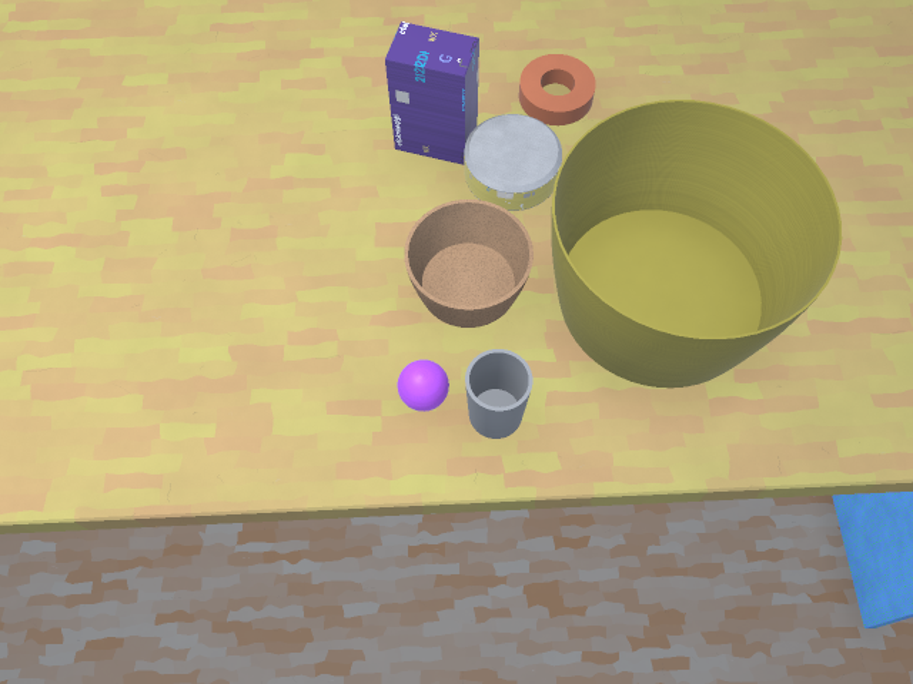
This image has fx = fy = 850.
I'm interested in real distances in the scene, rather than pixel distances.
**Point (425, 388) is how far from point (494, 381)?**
6cm

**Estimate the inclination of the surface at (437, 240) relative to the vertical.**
13°

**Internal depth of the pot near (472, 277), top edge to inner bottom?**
5cm

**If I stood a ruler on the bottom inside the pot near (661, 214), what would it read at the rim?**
12cm

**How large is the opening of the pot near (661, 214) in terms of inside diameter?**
20cm

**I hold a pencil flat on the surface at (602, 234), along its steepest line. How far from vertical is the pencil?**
90°

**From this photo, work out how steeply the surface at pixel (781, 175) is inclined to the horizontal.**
84°

